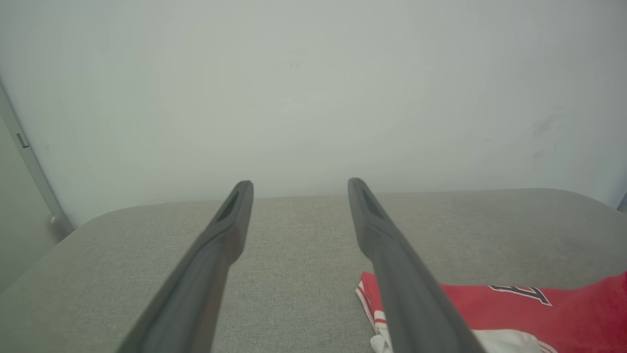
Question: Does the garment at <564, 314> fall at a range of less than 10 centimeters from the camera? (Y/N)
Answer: N

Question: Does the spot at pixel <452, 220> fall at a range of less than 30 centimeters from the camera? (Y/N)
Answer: N

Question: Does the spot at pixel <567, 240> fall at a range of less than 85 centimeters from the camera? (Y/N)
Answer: Y

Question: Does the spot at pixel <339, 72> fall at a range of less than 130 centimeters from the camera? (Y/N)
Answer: Y

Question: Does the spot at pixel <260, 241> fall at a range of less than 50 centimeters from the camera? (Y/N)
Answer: Y

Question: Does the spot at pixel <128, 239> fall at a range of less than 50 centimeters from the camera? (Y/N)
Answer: Y

